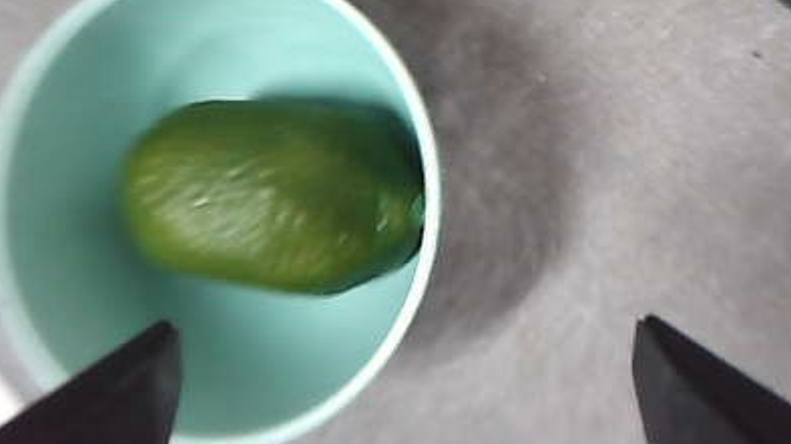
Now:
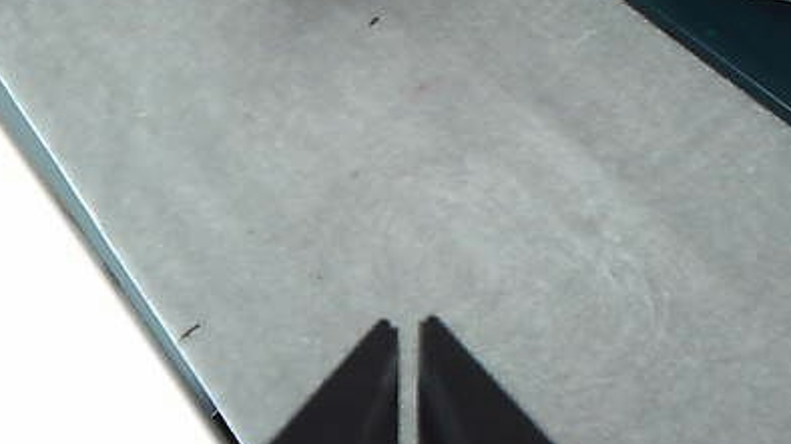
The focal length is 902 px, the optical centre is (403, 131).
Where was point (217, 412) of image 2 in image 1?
hidden
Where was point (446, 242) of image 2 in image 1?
hidden
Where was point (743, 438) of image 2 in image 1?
hidden
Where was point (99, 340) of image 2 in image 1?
out of view
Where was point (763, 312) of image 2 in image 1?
[679, 239]
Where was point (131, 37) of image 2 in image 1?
out of view
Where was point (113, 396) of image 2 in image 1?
out of view
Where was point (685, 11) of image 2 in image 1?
out of view
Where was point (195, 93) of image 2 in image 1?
out of view
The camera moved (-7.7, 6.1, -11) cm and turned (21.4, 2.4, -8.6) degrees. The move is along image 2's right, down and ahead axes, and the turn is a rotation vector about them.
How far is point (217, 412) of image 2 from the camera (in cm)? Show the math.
Same point in image 1: hidden, so can't triangulate
Estimated depth ~ 35.7 cm
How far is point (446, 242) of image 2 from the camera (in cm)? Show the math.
Same point in image 1: hidden, so can't triangulate
Estimated depth ~ 35.9 cm
